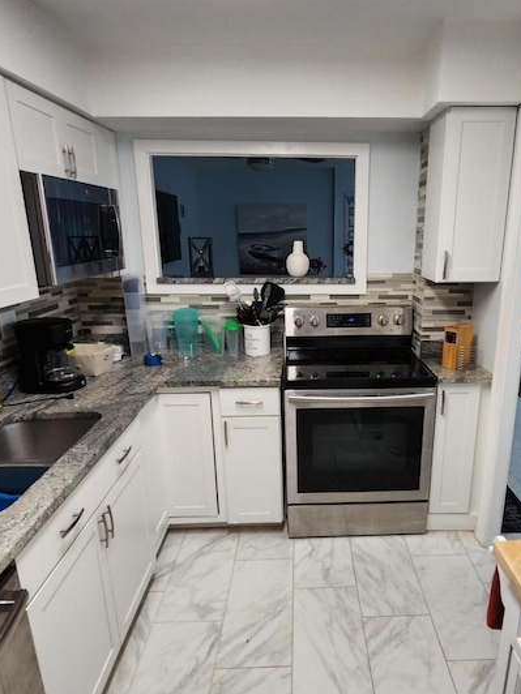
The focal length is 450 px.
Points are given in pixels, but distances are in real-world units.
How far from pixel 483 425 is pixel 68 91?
2498 millimetres

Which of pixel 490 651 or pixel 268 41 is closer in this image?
pixel 490 651

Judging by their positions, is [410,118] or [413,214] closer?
[410,118]

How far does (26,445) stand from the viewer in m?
1.86

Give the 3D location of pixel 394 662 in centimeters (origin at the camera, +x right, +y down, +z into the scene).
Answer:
(53, 124, 166)

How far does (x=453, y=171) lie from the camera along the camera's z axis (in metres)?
2.06

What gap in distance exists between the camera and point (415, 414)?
7.17ft

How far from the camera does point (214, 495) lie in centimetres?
242

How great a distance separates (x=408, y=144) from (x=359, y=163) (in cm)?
30

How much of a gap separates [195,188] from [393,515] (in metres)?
3.83

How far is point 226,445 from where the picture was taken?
2.33 metres

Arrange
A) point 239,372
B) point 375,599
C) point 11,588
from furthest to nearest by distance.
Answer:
point 239,372 → point 375,599 → point 11,588

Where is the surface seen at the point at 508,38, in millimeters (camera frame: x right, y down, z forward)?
(1065, -1310, 1862)

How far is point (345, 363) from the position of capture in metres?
2.60

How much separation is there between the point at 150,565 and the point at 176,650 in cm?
40

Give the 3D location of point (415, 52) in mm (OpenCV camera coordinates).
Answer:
(761, -1413, 2152)

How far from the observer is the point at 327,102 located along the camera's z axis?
226 centimetres

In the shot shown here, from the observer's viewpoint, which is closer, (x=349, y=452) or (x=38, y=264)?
(x=38, y=264)

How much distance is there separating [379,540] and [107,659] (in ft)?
4.57

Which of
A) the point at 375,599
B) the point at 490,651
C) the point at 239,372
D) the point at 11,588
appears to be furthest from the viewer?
the point at 239,372

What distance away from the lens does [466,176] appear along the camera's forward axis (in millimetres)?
2061

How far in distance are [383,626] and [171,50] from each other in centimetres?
281

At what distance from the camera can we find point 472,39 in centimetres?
187
